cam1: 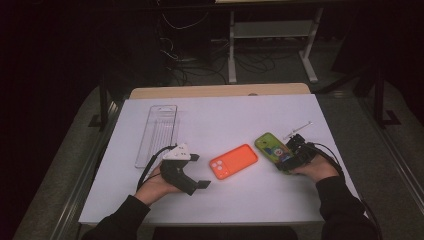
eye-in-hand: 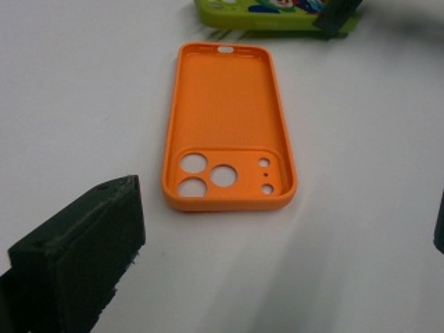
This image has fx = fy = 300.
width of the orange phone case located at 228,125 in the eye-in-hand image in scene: 7.6 cm.
